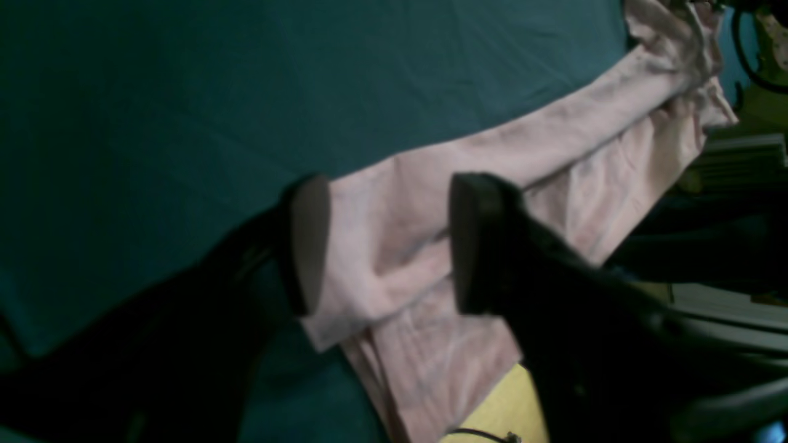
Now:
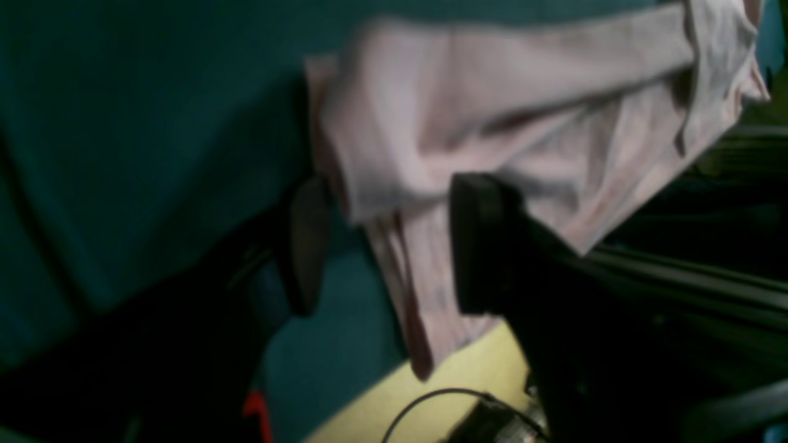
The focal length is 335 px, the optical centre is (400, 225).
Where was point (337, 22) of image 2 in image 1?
[293, 178]
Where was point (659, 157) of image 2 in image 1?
[619, 209]
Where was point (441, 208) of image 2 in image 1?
[407, 311]
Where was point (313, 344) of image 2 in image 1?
out of view
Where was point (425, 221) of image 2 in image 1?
[394, 324]
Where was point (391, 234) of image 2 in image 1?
[363, 343]
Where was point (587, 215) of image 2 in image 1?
hidden
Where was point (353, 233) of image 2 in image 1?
[327, 349]
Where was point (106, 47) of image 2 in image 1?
[100, 250]
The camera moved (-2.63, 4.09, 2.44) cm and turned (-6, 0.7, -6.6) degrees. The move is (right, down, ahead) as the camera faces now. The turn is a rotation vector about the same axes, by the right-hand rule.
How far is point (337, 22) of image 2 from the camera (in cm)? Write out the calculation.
Same point in image 1: (293, 178)
Lens distortion: small
With the camera's turn undone = (293, 178) rotated by (6, -0.7, 6.6) degrees = (294, 129)
Parallax in y = 129 - 22 = 107 px
Pixels from centre = 129 - 225 = -96 px
Depth = (focal length * move down - pixels from centre * move ahead) / parallax = (335 * 4.09 - (-96) * 2.44) / 107 = (1370.15 - (-234.24)) / 107 = 1604.39 / 107 = 15.0 cm
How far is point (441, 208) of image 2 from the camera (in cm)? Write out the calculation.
Same point in image 1: (407, 311)
Lens distortion: small
With the camera's turn undone = (407, 311) rotated by (6, -0.7, 6.6) degrees = (395, 275)
Parallax in y = 275 - 208 = 67 px
Pixels from centre = 275 - 225 = 50 px
Depth = (focal length * move down - pixels from centre * move ahead) / parallax = (335 * 4.09 - 50 * 2.44) / 67 = (1370.15 - 122) / 67 = 1248.15 / 67 = 18.6 cm
